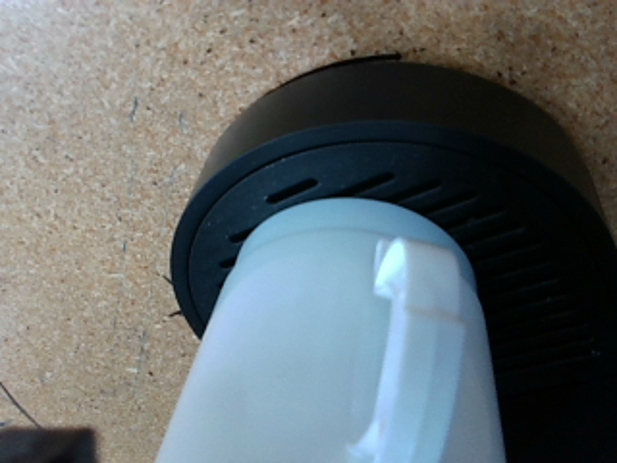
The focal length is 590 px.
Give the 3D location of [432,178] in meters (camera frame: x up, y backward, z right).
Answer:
(0.012, -0.131, 0.025)

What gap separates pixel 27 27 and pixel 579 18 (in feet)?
0.44

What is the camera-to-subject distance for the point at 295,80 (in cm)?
15.3

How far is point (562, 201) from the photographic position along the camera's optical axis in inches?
5.14

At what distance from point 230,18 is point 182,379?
164 millimetres

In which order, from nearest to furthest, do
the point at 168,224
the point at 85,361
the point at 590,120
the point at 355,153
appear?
the point at 355,153 < the point at 590,120 < the point at 168,224 < the point at 85,361

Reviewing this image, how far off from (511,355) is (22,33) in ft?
0.52

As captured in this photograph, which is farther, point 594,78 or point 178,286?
point 178,286

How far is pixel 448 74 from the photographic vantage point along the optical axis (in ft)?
0.46

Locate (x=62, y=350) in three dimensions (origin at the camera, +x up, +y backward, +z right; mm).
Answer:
(-51, -251, -108)

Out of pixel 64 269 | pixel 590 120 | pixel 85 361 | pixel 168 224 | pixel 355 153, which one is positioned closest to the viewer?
pixel 355 153

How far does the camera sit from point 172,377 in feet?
0.83

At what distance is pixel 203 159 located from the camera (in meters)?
0.17

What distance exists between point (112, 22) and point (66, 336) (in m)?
0.14

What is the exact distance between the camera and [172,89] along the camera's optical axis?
16.0cm

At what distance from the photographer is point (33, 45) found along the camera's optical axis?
0.512ft

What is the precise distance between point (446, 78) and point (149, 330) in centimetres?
15.6

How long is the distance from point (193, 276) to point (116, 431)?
0.555 feet

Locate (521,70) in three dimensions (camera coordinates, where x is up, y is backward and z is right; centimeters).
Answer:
(3.9, -14.3, 4.9)

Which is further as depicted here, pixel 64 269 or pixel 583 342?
pixel 64 269

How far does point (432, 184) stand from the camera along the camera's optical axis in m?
0.13

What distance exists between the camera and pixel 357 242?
13.1 centimetres

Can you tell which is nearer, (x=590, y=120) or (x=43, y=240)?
(x=590, y=120)
